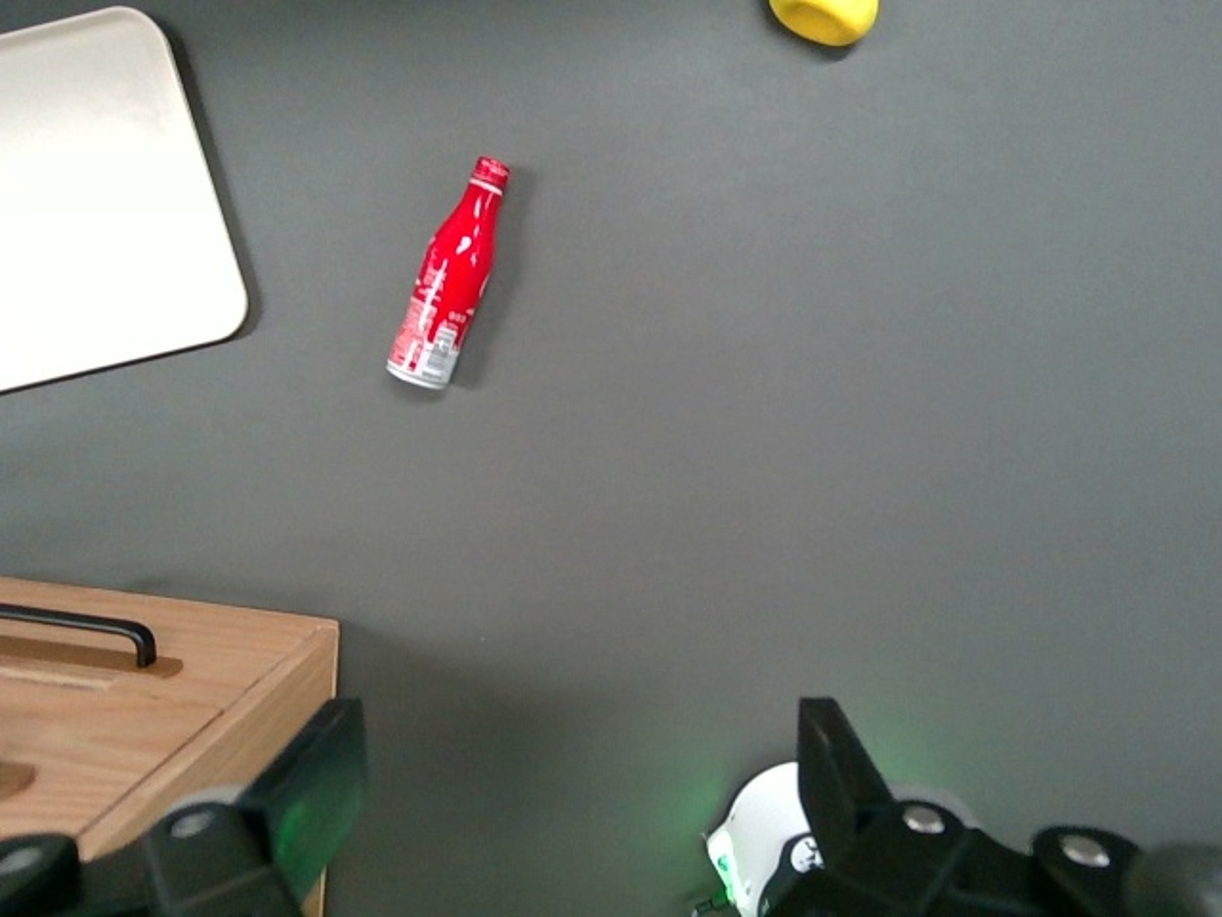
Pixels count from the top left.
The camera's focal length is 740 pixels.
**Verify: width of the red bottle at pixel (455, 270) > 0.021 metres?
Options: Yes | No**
Yes

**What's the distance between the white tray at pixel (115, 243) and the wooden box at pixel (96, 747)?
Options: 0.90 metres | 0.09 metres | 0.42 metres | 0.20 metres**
0.42 metres

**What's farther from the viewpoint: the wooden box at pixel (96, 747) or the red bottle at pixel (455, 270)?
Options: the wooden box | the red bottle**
the red bottle

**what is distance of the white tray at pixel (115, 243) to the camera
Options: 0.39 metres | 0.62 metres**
0.62 metres

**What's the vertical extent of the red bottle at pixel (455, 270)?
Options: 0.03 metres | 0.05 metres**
0.05 metres

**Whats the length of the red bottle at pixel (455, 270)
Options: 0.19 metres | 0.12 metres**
0.19 metres

